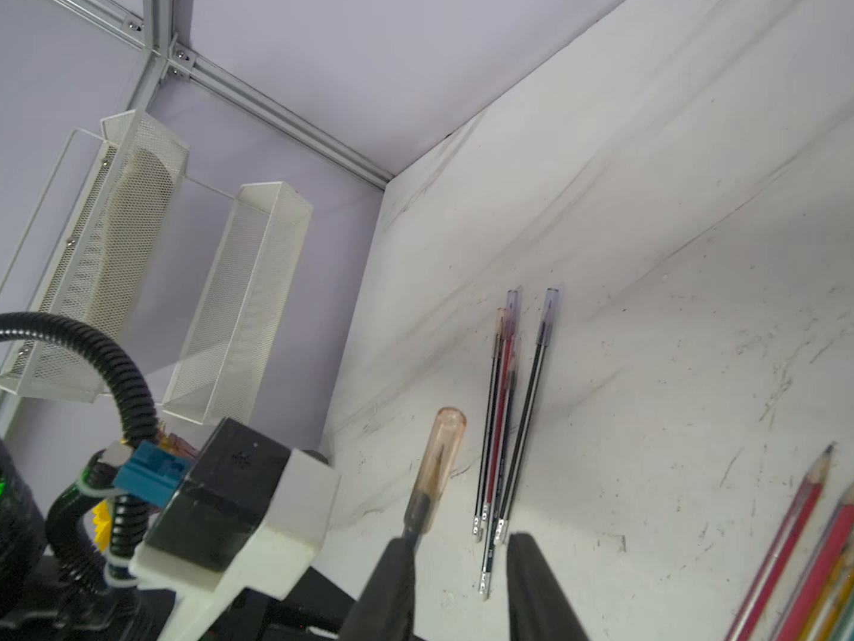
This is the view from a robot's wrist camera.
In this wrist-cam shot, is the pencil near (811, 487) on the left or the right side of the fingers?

right

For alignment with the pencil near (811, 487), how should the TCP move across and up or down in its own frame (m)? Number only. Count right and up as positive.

0.160, -0.053

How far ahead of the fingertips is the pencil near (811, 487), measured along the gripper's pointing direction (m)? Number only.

0.071

